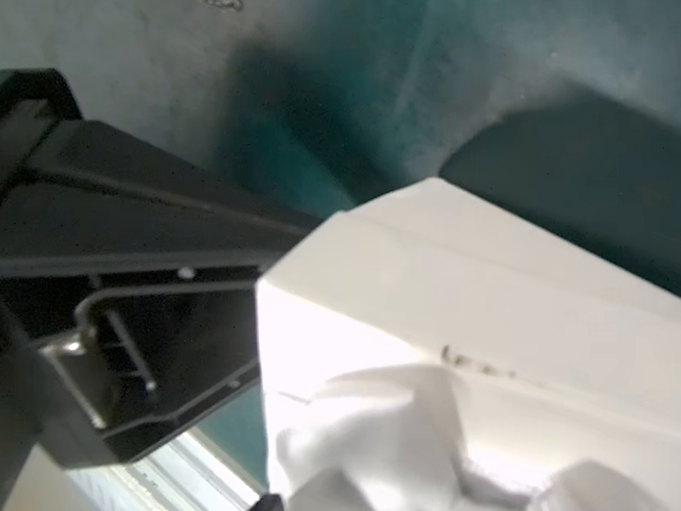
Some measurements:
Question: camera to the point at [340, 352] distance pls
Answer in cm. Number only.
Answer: 8.9

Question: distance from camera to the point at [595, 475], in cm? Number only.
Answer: 7.6

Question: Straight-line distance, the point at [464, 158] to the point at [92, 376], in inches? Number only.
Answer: 3.6

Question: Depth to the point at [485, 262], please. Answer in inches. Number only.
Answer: 3.7

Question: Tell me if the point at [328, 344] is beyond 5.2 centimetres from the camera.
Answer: yes

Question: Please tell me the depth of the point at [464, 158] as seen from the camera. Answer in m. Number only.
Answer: 0.121

